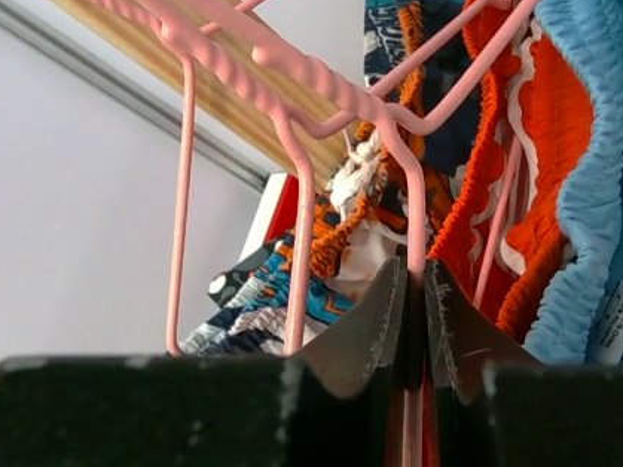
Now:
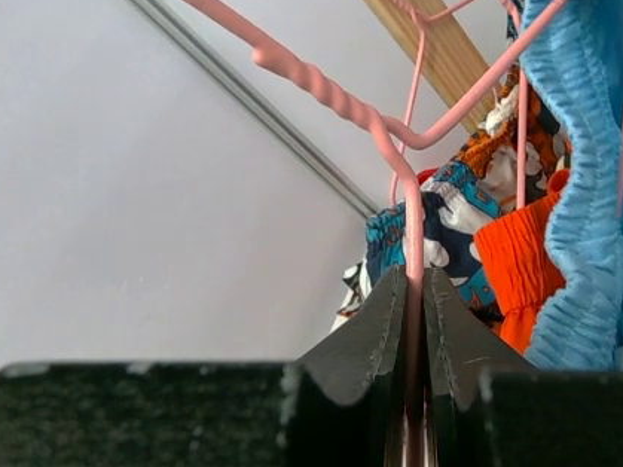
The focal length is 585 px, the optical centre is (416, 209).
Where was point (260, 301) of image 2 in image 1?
[123, 308]
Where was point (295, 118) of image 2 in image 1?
[140, 76]
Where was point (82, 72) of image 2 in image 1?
out of view
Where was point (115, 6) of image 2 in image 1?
out of view
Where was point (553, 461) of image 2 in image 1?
on the gripper
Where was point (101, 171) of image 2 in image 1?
out of view
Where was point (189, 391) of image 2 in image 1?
on the gripper
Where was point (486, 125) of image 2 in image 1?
[338, 187]
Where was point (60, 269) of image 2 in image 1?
out of view
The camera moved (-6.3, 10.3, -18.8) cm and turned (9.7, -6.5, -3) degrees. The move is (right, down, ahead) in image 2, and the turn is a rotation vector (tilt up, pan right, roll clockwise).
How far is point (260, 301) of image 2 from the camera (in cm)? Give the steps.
Match in image 1: (123, 308)
Lens distortion: small
Without the rotation = (123, 308) rotated by (-9.7, 6.5, 3) degrees = (185, 392)
Parallax in y = 392 − 301 = 91 px
Pixels from centre = 392 − 209 = 183 px
Depth = (focal length × move down − pixels from centre × move ahead) ÷ parallax = (585 × 10.3 − 183 × (-18.8)) ÷ 91 = (6025.5 − (-3440.4)) ÷ 91 = 9465.9 ÷ 91 = 104.0 cm
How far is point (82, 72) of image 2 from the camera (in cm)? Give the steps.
Match in image 1: out of view, so can't triangulate
Estimated depth ≈ 84.5 cm
